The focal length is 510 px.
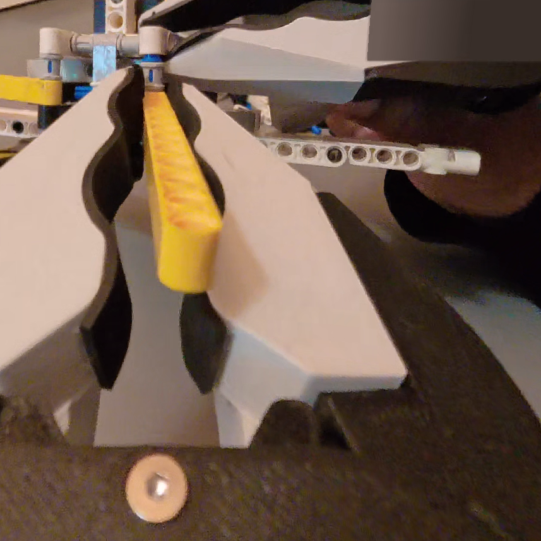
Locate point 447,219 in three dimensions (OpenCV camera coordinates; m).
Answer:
(0.091, -0.032, 0.301)

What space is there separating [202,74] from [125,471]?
0.119 meters

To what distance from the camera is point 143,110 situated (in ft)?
0.388

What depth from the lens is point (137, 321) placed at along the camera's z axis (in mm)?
232

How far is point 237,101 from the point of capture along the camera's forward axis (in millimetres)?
198

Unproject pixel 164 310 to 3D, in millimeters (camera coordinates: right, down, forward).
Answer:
(-51, 16, 241)

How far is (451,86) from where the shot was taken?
151 millimetres

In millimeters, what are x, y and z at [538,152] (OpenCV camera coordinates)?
(118, -58, 254)

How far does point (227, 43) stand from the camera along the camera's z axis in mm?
140

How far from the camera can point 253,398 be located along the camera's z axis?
7.9 centimetres

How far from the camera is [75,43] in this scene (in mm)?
141

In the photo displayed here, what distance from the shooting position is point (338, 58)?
5.68 inches

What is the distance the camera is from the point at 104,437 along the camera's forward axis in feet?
0.645
